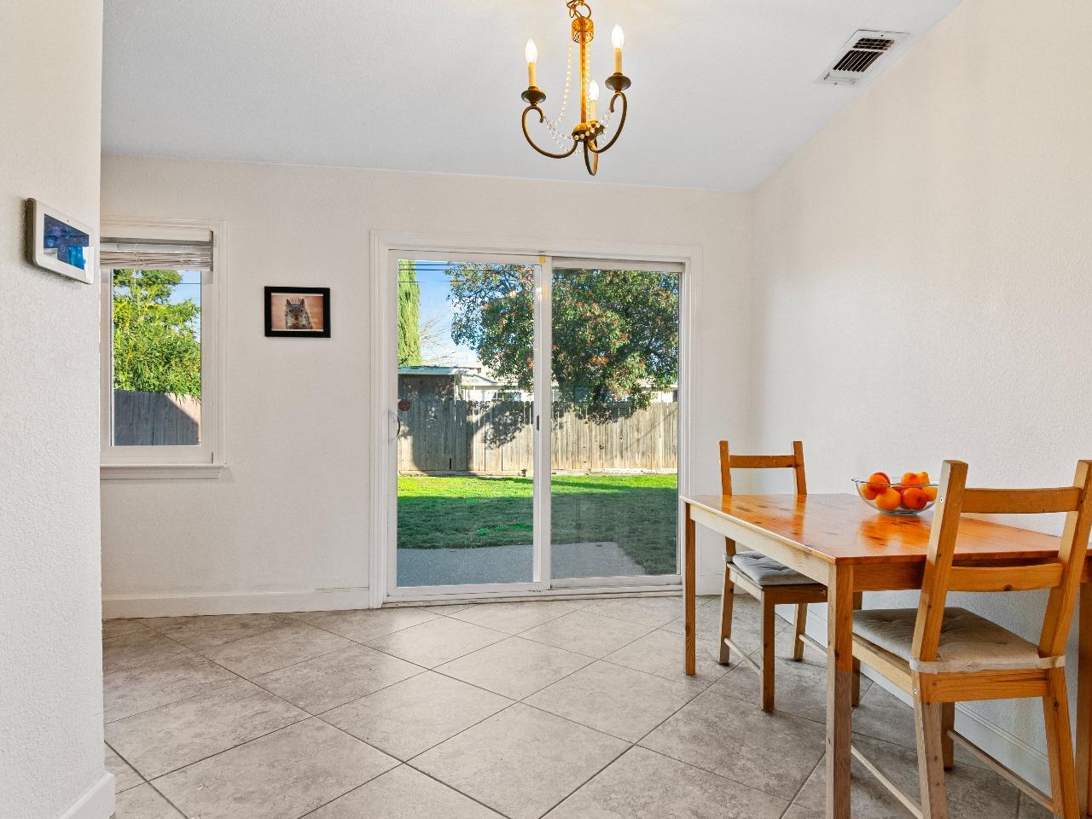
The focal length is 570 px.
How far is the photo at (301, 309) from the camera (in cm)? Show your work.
Edge pixels: (264, 311), (330, 311)
Real span ≈ 37.8 cm
Span in pixels = 330 - 264 = 66 px
Distance from the camera = focal length · real span / span in pixels = 570 · 37.8 / 66 = 326.5 cm
